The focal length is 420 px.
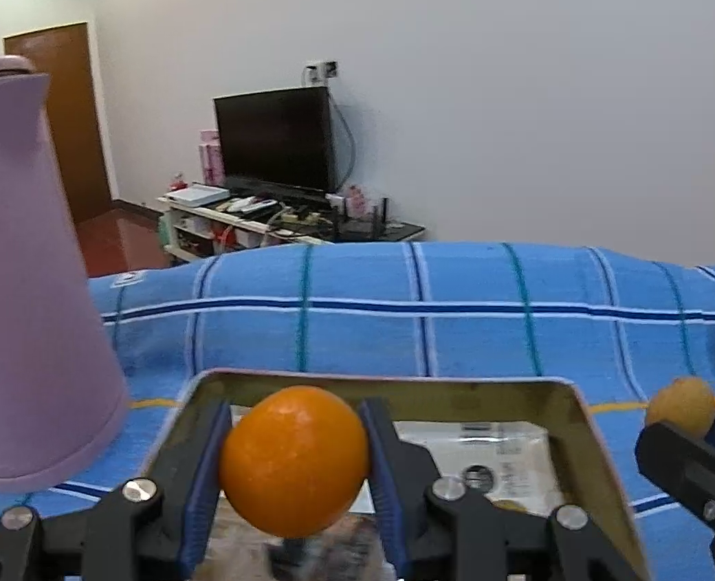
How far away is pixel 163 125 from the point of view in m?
2.668

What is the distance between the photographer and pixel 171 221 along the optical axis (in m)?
2.273

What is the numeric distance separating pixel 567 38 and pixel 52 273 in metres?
1.387

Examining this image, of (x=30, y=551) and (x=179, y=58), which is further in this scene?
(x=179, y=58)

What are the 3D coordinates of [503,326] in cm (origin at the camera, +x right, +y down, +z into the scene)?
(10.2, 2.4, 28.0)

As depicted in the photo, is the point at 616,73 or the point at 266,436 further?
the point at 616,73

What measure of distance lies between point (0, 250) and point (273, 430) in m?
0.160

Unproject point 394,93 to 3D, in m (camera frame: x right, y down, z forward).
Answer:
(0.159, -0.748, 1.480)

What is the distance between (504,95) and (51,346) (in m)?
1.401

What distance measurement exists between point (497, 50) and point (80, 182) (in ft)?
12.755

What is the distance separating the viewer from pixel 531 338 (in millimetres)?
276

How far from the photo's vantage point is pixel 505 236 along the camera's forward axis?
141.2 cm

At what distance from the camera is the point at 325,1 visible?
58.28 inches

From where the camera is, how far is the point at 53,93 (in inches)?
114.88

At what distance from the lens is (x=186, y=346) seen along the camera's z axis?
0.276m

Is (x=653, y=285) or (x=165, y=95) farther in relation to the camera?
(x=165, y=95)

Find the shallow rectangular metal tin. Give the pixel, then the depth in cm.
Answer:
(599, 456), 15.9 cm

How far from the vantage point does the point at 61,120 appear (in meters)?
3.060

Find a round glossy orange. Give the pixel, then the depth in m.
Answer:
(294, 461), 0.089 m
